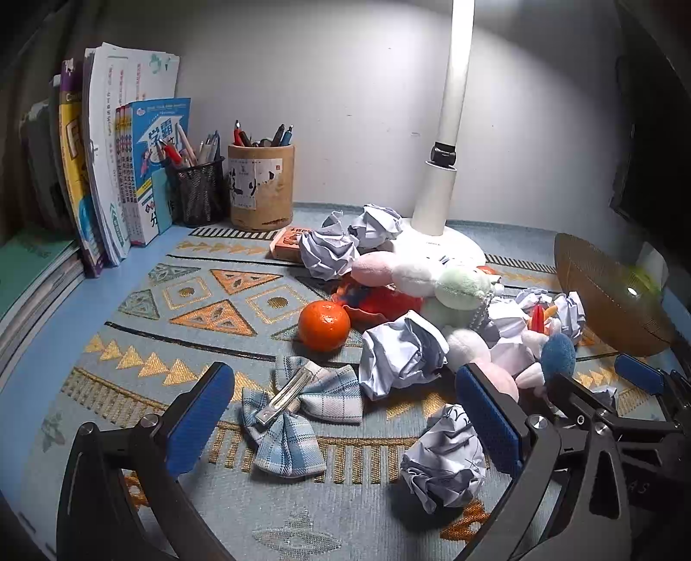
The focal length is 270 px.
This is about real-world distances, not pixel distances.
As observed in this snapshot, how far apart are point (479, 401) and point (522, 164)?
46.0cm

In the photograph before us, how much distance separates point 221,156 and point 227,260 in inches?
7.83

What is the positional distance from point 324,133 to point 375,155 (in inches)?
3.36

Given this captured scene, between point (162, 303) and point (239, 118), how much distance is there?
1.005ft

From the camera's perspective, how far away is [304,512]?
0.334 ft

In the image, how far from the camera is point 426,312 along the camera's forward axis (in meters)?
0.19

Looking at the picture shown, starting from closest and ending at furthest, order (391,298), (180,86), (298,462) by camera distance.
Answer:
(298,462) → (391,298) → (180,86)

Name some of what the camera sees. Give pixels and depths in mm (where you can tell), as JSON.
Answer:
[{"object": "orange", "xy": [324, 324], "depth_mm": 183}, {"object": "paper ball", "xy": [445, 465], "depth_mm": 99}, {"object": "blue plaid bow hair clip", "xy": [293, 409], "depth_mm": 146}, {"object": "mesh pen cup", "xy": [200, 190]}, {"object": "patterned mat", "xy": [207, 302], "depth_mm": 228}, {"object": "wooden pen holder", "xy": [261, 190], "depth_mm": 318}]

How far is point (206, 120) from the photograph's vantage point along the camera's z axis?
33.0cm

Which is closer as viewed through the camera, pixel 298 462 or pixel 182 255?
pixel 298 462

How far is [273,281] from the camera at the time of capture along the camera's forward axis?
264 millimetres

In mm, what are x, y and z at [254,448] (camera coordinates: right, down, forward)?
(-52, 95, 130)

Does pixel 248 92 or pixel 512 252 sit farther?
pixel 512 252

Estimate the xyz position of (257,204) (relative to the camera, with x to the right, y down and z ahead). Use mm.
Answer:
(-113, -111, 329)

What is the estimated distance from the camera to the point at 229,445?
128 mm

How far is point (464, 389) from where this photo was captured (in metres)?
0.10

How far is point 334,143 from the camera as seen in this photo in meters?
0.36

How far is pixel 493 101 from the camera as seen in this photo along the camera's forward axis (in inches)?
11.66
